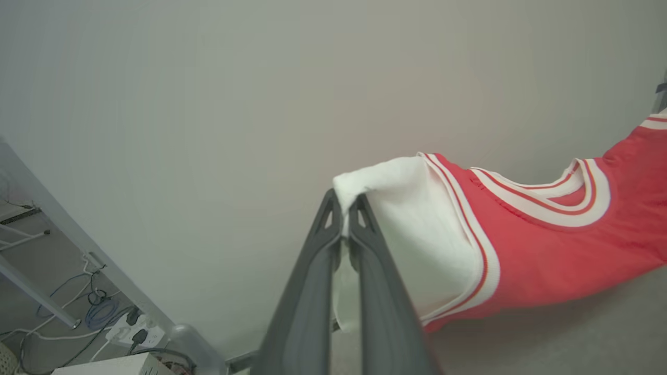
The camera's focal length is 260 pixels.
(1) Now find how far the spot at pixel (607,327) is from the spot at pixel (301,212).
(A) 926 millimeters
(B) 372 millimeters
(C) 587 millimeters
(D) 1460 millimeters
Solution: (B) 372 millimeters
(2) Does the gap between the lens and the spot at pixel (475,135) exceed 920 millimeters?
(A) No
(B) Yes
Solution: (A) No
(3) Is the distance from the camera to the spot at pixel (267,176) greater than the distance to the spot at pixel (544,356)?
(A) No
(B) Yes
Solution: (B) Yes
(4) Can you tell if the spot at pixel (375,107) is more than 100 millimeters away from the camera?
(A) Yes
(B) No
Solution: (A) Yes
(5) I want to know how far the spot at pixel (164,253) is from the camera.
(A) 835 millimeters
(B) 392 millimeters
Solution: (B) 392 millimeters
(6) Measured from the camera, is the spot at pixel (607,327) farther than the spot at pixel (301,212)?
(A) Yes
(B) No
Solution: (B) No
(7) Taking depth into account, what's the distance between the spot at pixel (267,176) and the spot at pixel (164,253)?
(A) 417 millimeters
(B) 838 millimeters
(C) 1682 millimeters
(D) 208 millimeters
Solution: (D) 208 millimeters
